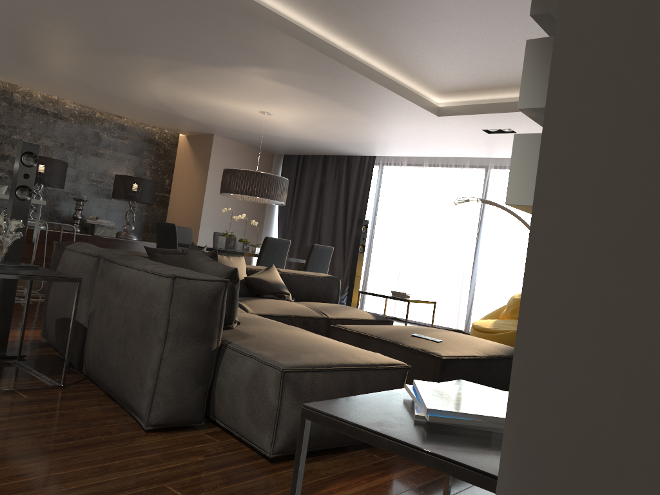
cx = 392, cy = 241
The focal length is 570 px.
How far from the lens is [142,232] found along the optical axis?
30.0 ft

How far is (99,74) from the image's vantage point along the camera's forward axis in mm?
6319

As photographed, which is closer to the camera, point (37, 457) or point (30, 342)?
point (37, 457)

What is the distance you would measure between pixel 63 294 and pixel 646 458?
12.1ft

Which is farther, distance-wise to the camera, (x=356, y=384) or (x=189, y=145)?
(x=189, y=145)

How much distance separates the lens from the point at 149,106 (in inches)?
297

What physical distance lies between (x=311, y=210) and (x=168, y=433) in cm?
735

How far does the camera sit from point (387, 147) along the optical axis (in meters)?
8.09

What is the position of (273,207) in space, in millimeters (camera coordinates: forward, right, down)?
(10153, -2126, -609)

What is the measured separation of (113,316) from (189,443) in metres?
0.80

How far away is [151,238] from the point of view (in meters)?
9.27

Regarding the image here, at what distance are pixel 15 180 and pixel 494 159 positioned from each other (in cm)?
626

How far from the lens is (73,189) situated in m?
8.25

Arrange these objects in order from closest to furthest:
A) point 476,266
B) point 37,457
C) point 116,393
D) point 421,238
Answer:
point 37,457 → point 116,393 → point 476,266 → point 421,238

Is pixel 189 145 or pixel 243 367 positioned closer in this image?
pixel 243 367

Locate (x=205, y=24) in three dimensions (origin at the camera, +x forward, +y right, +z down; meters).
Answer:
(4.41, -1.45, -1.69)

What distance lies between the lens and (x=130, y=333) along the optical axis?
8.39 ft

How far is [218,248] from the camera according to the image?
6534 millimetres

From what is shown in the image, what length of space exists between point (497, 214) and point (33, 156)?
600 centimetres

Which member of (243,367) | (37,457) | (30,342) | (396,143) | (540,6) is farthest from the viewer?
(396,143)

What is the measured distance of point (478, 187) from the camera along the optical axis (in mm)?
8389

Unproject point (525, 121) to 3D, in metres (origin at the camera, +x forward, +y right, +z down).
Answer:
(5.84, 1.37, -1.24)

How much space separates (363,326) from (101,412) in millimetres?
1724
